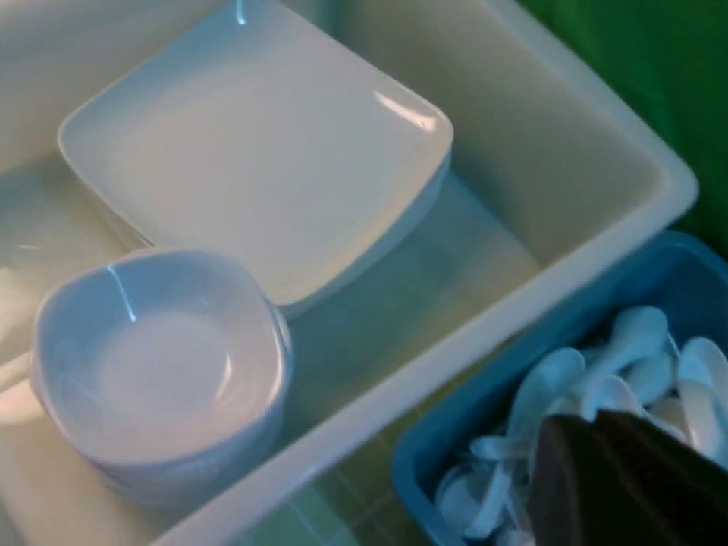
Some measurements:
need distance the point at (x=25, y=284) to the spoon bin @ (x=467, y=402) 331 mm
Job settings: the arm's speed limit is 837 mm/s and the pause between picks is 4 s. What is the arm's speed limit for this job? The arm's speed limit is 837 mm/s.
I want to know how far the point at (x=490, y=233) is from the camera. 595 mm
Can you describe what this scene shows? A large pale bin holds a stack of white square plates and a stack of small white bowls. Next to it is a blue container full of white spoons, with a dark, blurry shape in front of it at the lower right. There is green material in the upper right corner.
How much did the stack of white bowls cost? I can't tell the price of the bowls from a photo.
Does the camera see the point at (x=25, y=284) at a greater distance than the spoon bin @ (x=467, y=402)? Answer yes or no. Yes
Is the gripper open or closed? Can't tell; it's too dark and blurry.
